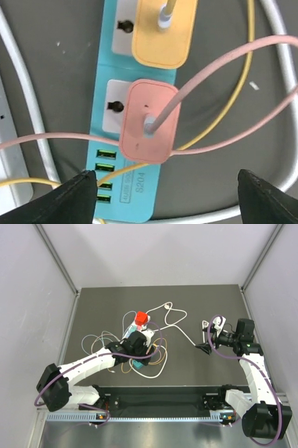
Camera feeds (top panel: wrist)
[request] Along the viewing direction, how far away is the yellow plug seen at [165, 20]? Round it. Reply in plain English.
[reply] From where the picture was taken, the yellow plug seen at [165, 20] is about 13cm away.
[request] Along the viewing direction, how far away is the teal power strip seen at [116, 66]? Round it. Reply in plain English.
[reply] From where the picture was taken, the teal power strip seen at [116, 66] is about 19cm away.
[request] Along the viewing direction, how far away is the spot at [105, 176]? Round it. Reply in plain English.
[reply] From where the picture was taken, the spot at [105, 176] is about 20cm away.
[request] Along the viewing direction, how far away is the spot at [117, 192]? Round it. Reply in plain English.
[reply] From where the picture was taken, the spot at [117, 192] is about 20cm away.
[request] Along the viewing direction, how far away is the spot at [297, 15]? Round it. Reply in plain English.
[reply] From where the picture was taken, the spot at [297, 15] is about 22cm away.
